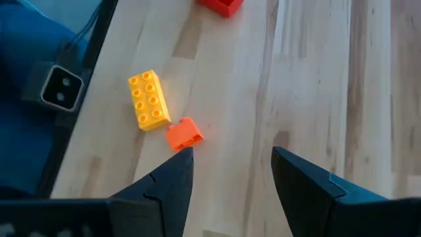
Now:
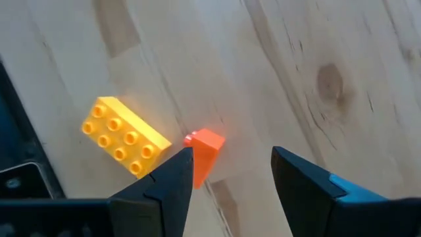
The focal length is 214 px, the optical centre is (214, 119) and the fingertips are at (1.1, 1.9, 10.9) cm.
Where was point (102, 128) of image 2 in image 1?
[142, 85]
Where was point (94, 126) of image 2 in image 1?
[138, 81]
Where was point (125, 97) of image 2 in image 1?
[163, 80]
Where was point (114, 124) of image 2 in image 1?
[149, 87]
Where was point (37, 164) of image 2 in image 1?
[82, 81]
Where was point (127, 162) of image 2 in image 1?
[140, 112]
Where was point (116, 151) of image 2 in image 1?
[139, 102]
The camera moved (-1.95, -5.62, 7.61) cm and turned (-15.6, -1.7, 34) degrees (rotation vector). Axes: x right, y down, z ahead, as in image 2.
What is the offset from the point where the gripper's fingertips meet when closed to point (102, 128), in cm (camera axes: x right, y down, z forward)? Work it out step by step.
In image 1: (142, 85)
Lens distortion: small
With the camera's turn undone = (142, 85) rotated by (15.6, 1.7, -34) degrees = (121, 74)
Disparity in y = 74 - 128 = -54 px
Pixels from centre = 74 - 119 = -45 px
Depth = (focal length * move down - pixels from centre * move ahead) / disparity = (214 * (-5.62) - (-45) * 7.61) / (-54) = (-1202.68 - (-342.45)) / (-54) = -860.23 / (-54) = 15.9 cm
Right of the camera = (x - centre x) * depth / focal length = (102 - 214) * 15.9 / 214 = -8.3 cm
Down from the camera = (y - centre y) * depth / focal length = (128 - 119) * 15.9 / 214 = 0.7 cm
Offset = (right, down, depth) - fingertips = (-8.3, 0.7, 15.9) - (1.1, 1.9, 10.9) = (-9.4, -1.2, 5.0) cm
Between the fingers? no
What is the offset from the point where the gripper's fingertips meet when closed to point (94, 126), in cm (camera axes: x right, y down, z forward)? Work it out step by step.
In image 1: (138, 81)
Lens distortion: small
With the camera's turn undone = (138, 81) rotated by (15.6, 1.7, -34) degrees = (115, 72)
Disparity in y = 72 - 126 = -54 px
Pixels from centre = 72 - 119 = -47 px
Depth = (focal length * move down - pixels from centre * move ahead) / disparity = (214 * (-5.62) - (-47) * 7.61) / (-54) = (-1202.68 - (-357.67)) / (-54) = -845.01 / (-54) = 15.6 cm
Right of the camera = (x - centre x) * depth / focal length = (94 - 214) * 15.6 / 214 = -8.7 cm
Down from the camera = (y - centre y) * depth / focal length = (126 - 119) * 15.6 / 214 = 0.5 cm
Offset = (right, down, depth) - fingertips = (-8.7, 0.5, 15.6) - (1.1, 1.9, 10.9) = (-9.8, -1.4, 4.7) cm
Between the fingers? no
